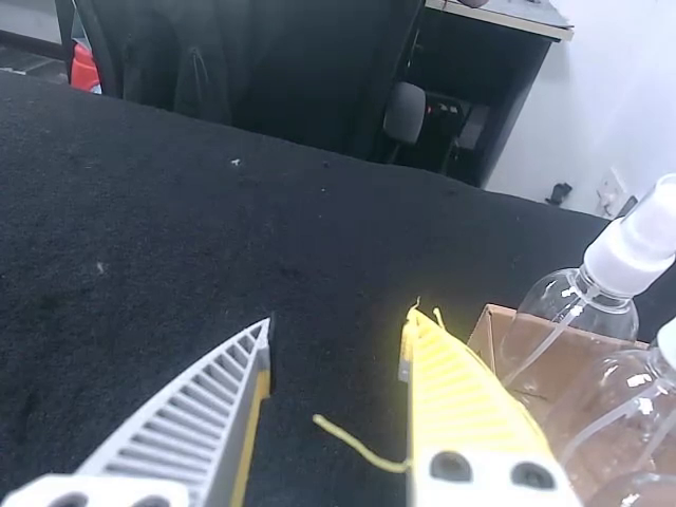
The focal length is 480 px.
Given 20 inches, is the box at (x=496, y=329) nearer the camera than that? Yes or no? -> Yes.
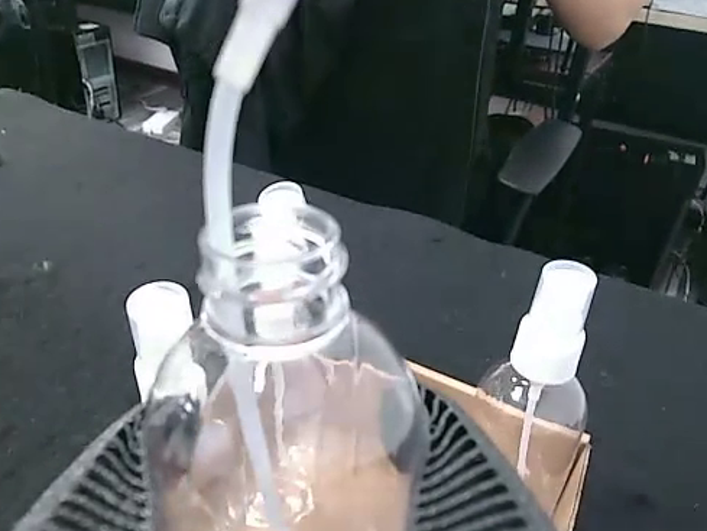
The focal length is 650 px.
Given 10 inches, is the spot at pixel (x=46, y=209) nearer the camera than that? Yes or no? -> No.
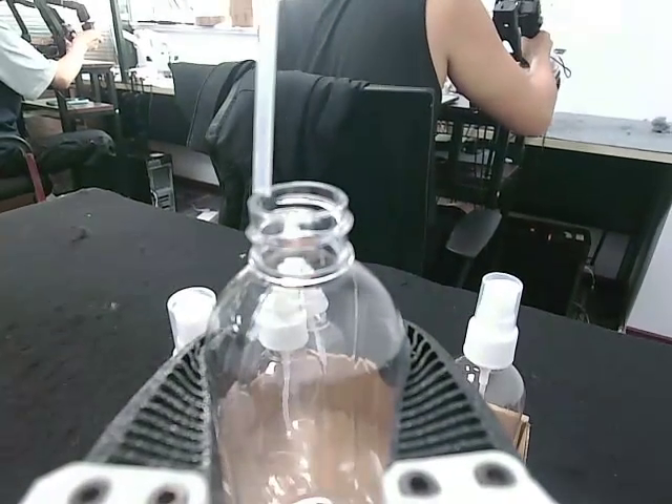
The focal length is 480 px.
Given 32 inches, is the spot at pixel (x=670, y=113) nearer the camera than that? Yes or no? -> No.
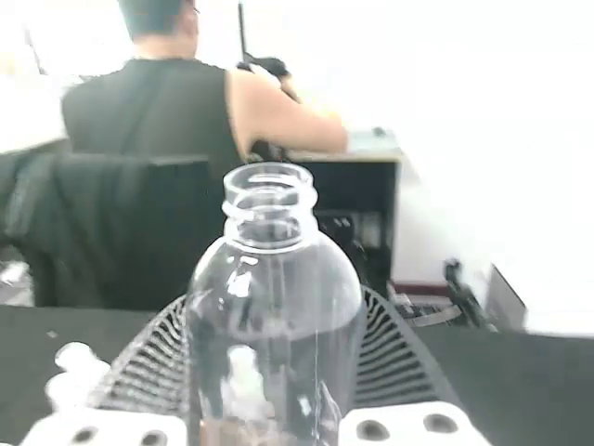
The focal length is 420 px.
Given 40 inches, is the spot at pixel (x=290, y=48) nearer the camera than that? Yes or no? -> No.
